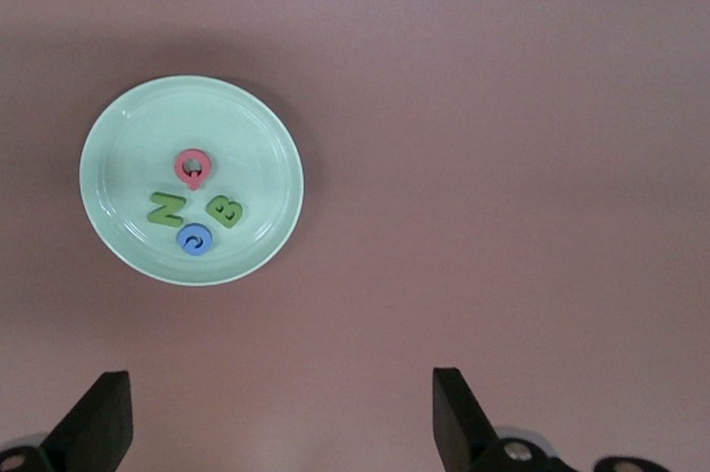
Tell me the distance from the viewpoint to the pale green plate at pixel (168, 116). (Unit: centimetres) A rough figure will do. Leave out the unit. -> 46
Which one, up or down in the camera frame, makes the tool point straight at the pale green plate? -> up
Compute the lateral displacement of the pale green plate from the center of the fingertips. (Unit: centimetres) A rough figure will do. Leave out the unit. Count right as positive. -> -12
